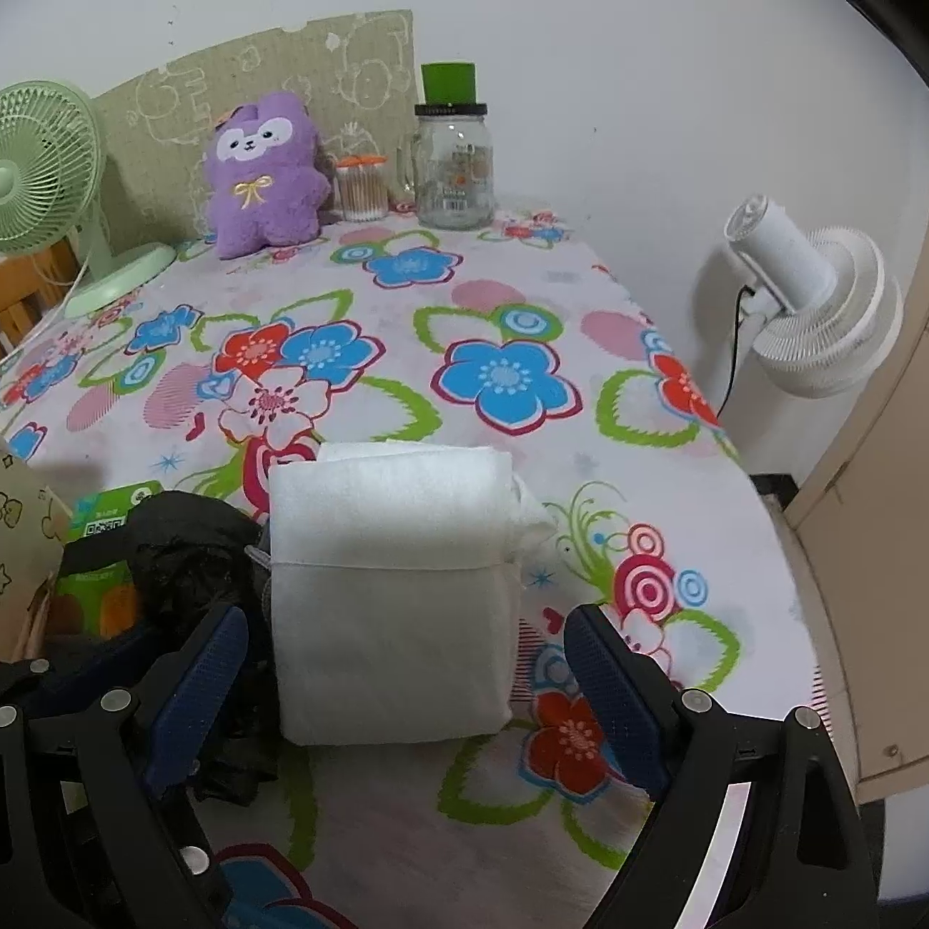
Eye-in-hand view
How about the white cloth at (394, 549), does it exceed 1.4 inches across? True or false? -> True.
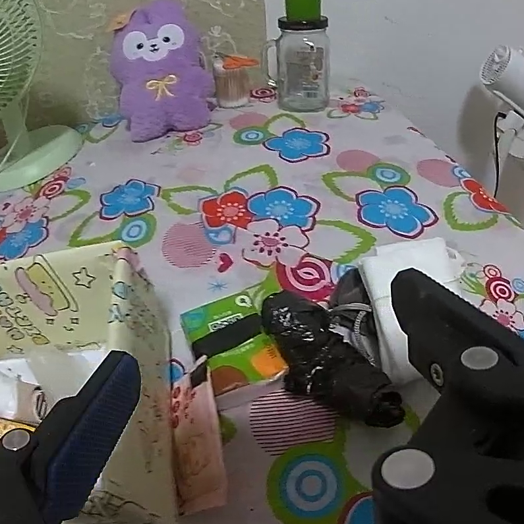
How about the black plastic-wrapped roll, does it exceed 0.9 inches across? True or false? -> True.
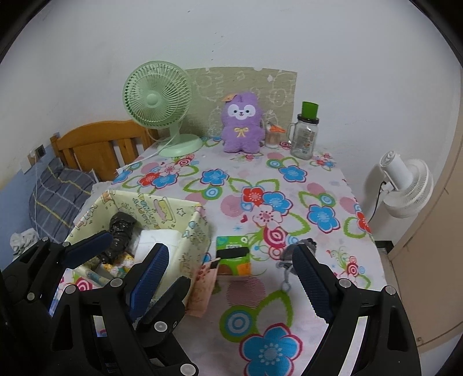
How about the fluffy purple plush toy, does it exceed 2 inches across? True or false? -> True.
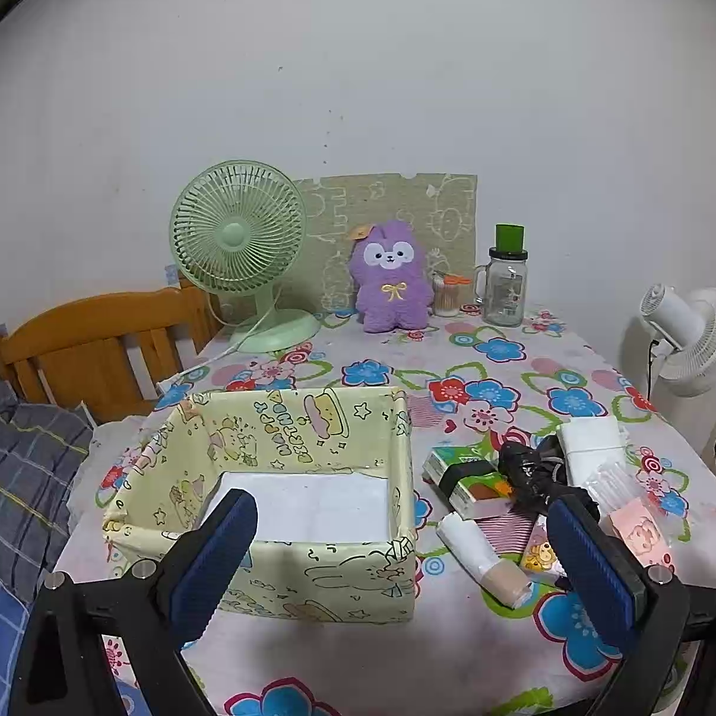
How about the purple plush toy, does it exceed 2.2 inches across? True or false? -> True.
